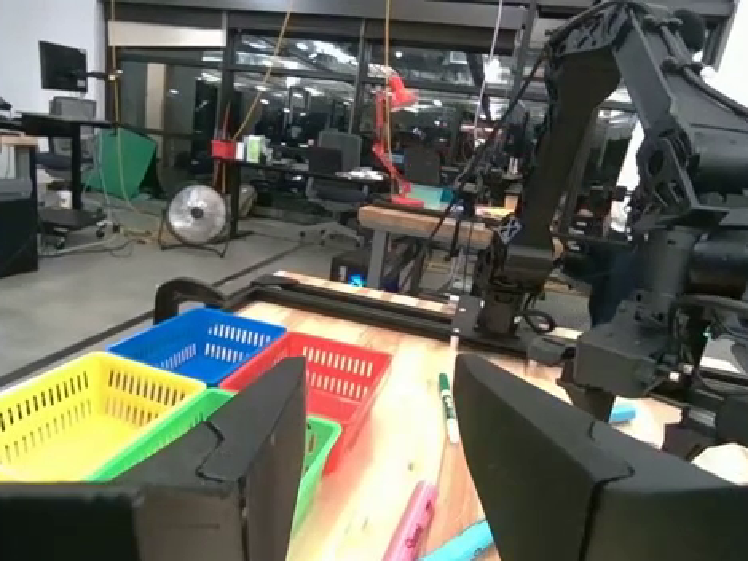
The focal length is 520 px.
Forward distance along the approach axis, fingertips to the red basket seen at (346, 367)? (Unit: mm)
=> 375 mm
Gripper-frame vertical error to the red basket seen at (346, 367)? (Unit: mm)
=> 198 mm down
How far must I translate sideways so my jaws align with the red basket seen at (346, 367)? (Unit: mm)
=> 3 mm to the left
